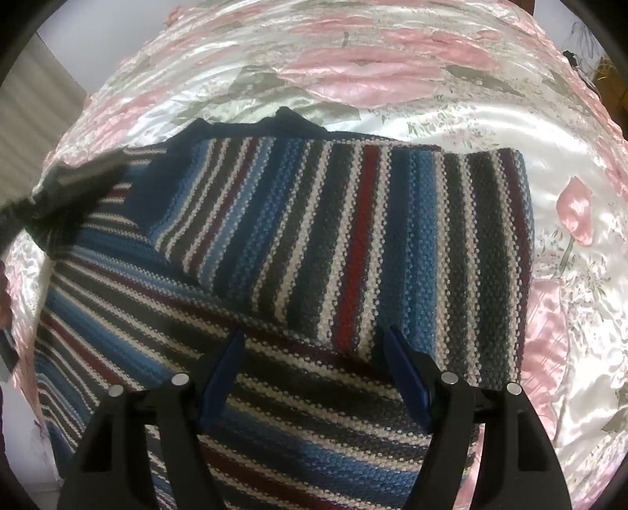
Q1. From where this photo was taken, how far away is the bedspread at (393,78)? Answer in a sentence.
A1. The bedspread at (393,78) sits about 22.6 cm away.

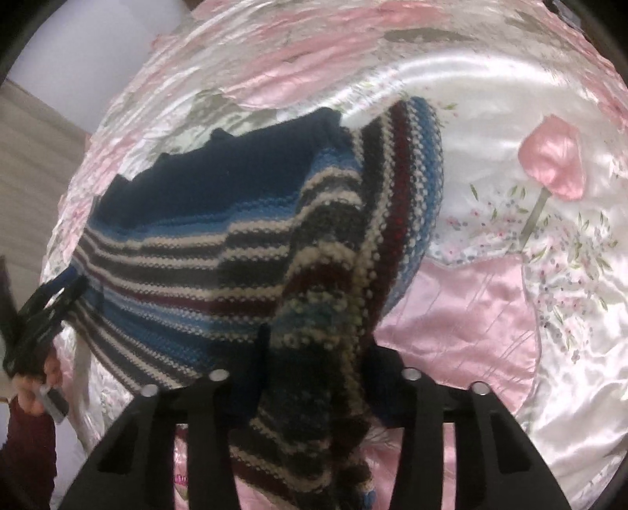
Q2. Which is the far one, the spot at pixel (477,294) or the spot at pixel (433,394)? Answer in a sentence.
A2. The spot at pixel (477,294) sits farther back.

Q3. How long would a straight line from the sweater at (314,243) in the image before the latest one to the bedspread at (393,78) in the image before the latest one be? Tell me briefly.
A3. Straight line: 24.0 cm.

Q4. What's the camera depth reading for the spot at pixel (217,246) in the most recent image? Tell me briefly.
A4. Roughly 16.1 cm from the viewpoint.

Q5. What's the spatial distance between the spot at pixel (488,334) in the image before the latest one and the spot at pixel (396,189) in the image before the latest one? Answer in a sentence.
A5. My estimate is 11.1 cm.

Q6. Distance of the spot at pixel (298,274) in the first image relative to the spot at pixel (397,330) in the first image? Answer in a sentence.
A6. It comes to 7.2 cm.

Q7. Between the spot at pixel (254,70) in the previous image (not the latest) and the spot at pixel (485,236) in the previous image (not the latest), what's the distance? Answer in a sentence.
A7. I get 36.2 cm.

